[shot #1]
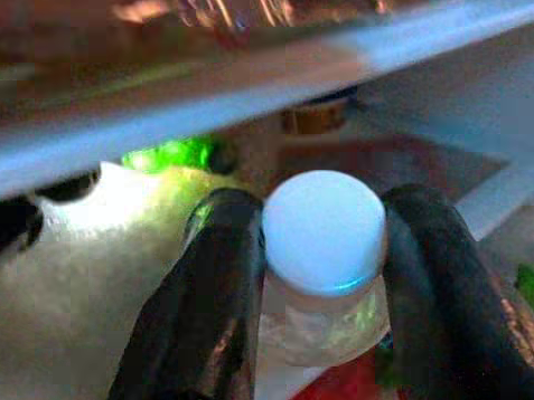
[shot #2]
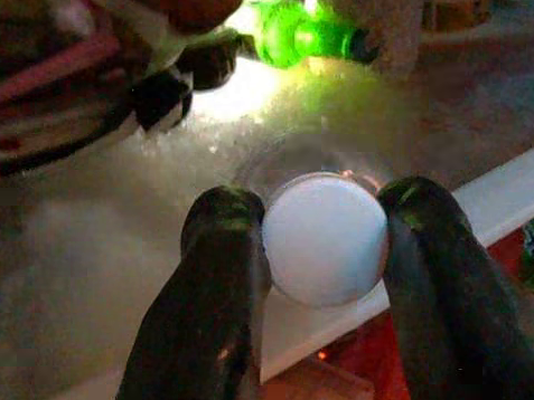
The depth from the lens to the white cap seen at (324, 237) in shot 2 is 9.2 cm.
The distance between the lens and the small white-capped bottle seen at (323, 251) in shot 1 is 9.1 cm.
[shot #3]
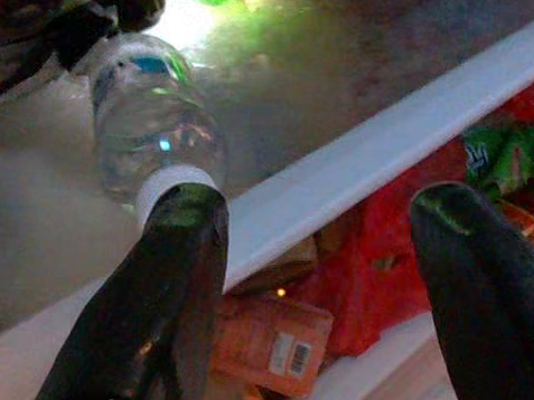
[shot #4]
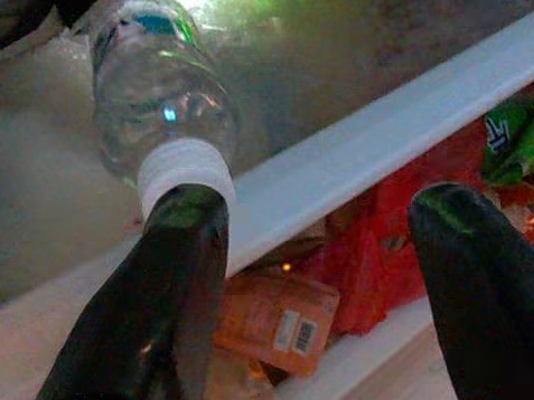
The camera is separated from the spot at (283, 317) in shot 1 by 11.0 cm.
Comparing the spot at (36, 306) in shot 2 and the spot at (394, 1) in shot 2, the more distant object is the spot at (394, 1) in shot 2.
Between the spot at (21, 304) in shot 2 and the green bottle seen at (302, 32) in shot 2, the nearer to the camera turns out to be the spot at (21, 304) in shot 2.
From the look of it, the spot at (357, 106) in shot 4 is 21.8 cm from the camera.
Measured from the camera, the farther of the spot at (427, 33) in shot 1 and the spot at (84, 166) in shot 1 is the spot at (427, 33) in shot 1.
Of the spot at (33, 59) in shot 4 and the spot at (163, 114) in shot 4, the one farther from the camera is the spot at (33, 59) in shot 4.
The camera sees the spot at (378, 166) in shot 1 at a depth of 42.1 cm.
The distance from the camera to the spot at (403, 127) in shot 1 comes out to 48.3 cm.
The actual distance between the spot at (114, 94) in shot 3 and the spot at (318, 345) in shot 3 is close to 21.4 cm.
